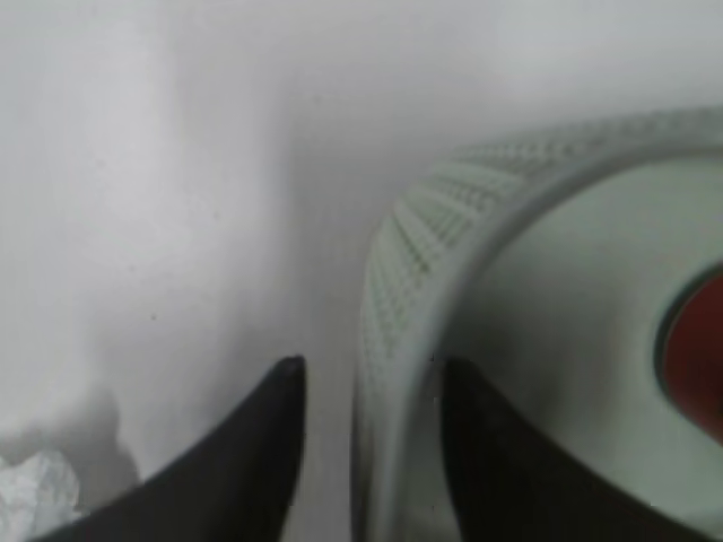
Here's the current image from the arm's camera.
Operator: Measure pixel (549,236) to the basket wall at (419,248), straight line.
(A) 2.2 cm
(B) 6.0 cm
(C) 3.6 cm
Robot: (C)
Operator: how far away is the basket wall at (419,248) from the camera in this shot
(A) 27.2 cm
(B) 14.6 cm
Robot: (B)
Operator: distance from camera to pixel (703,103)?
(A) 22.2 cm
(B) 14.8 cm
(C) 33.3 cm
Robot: (B)
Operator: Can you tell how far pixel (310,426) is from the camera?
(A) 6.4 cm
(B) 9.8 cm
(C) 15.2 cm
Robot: (C)
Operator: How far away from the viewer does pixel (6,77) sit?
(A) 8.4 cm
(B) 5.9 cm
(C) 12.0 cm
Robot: (C)
